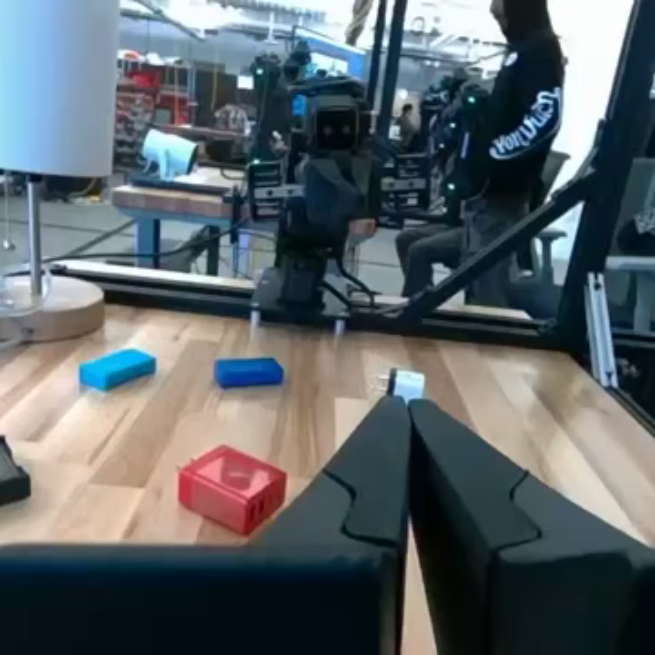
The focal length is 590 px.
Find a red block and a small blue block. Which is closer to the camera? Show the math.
Red block: pixel (230, 484), depth ≈ 34.0 cm
Small blue block: pixel (124, 364), depth ≈ 47.8 cm
Depths: 34.0 < 47.8
Answer: red block
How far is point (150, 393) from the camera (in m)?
0.461
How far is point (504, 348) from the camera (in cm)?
65.6
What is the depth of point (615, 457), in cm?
44.9
